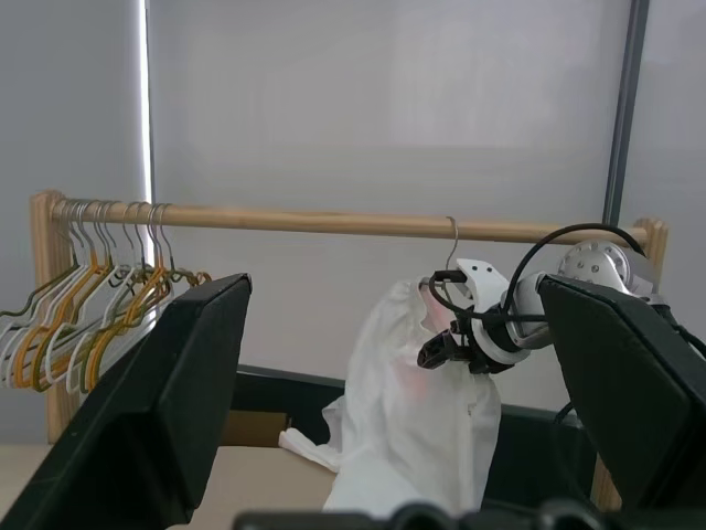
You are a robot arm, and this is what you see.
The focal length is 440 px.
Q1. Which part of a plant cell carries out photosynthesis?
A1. The chloroplast

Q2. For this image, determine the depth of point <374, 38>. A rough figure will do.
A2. 0.90m from the camera.

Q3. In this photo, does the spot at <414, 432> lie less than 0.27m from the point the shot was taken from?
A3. no

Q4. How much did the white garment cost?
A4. The photo gives no way to tell what the garment cost.

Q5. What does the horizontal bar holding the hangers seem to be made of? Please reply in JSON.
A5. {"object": "horizontal bar", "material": "wood"}

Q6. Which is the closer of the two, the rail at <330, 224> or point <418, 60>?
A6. That would be the rail at <330, 224>.

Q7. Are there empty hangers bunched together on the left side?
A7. Yes, a bunch of them.

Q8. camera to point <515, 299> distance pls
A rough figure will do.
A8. Estimated at 0.38m.

